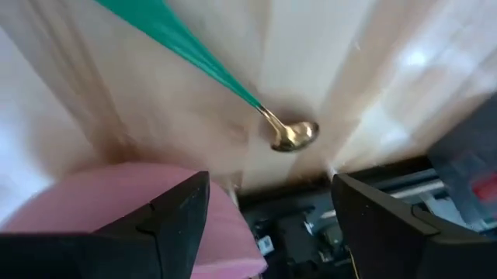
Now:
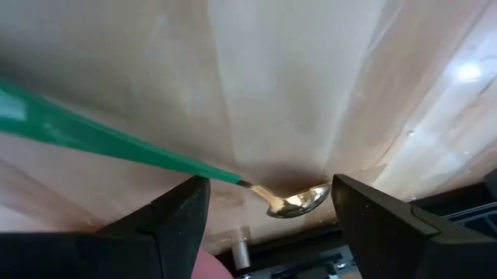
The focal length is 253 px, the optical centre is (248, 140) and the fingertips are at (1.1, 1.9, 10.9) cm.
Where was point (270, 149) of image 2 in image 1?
[286, 82]
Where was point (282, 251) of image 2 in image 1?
[263, 199]
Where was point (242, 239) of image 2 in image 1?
[233, 187]
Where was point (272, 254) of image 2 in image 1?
[257, 203]
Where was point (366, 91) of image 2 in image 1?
[360, 44]
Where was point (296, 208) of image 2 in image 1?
[290, 143]
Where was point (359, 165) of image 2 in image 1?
[342, 115]
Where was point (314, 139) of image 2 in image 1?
[318, 80]
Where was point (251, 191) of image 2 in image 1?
[262, 119]
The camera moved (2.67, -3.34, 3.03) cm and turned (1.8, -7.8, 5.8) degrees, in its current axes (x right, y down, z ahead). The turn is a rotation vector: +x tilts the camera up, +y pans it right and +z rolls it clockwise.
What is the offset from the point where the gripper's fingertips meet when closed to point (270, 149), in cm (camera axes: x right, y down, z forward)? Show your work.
Same point in image 1: (286, 82)
Lens distortion: small
With the camera's turn undone = (286, 82) rotated by (-1.8, 7.8, -5.8) degrees = (316, 83)
Disparity in y = 83 - 149 = -66 px
Pixels from centre = 83 - 140 = -57 px
Depth = (focal length * move down - pixels from centre * move ahead) / disparity = (253 * (-3.34) - (-57) * 3.03) / (-66) = (-845.02 - (-172.71)) / (-66) = -672.31 / (-66) = 10.2 cm
Right of the camera = (x - centre x) * depth / focal length = (270 - 248) * 10.2 / 253 = 0.9 cm
Down from the camera = (y - centre y) * depth / focal length = (149 - 140) * 10.2 / 253 = 0.4 cm
Offset = (right, down, depth) - fingertips = (0.9, 0.4, 10.2) - (1.1, 1.9, 10.9) = (-0.2, -1.5, -0.7) cm
Between the fingers? maybe
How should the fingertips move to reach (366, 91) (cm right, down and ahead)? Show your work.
Same point in image 1: (360, 44)
Lens distortion: small
With the camera's turn undone = (360, 44) rotated by (-1.8, 7.8, -5.8) degrees = (391, 33)
Disparity in y = 33 - 91 = -58 px
Pixels from centre = 33 - 140 = -107 px
Depth = (focal length * move down - pixels from centre * move ahead) / disparity = (253 * (-3.34) - (-107) * 3.03) / (-58) = (-845.02 - (-324.21)) / (-58) = -520.81 / (-58) = 9.0 cm
Right of the camera = (x - centre x) * depth / focal length = (366 - 248) * 9.0 / 253 = 4.2 cm
Down from the camera = (y - centre y) * depth / focal length = (91 - 140) * 9.0 / 253 = -1.7 cm
Offset = (right, down, depth) - fingertips = (4.2, -1.7, 9.0) - (1.1, 1.9, 10.9) = (3.1, -3.6, -1.9) cm
Between the fingers? no
